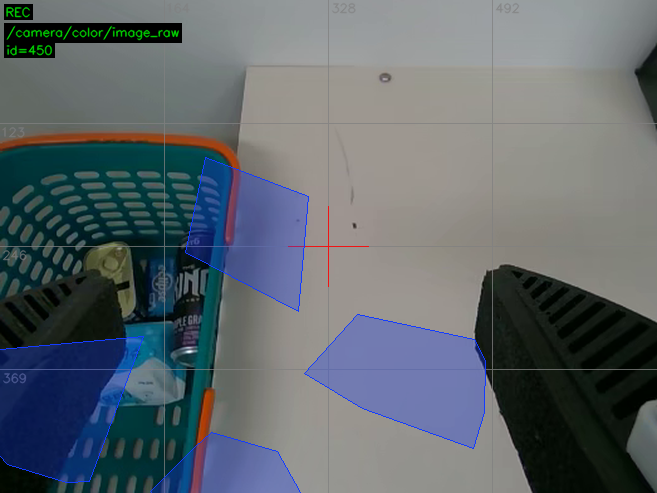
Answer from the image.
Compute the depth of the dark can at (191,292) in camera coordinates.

0.553 m.

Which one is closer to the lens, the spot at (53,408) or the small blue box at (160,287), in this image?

The spot at (53,408).

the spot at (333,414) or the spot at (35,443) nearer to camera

The spot at (35,443).

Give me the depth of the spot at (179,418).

0.548 m.

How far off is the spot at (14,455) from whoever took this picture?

0.075 m.

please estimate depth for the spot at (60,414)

0.089 m.

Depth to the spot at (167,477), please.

0.519 m.

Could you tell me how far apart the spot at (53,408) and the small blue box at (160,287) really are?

0.535 m.

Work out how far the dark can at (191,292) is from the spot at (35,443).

0.484 m.

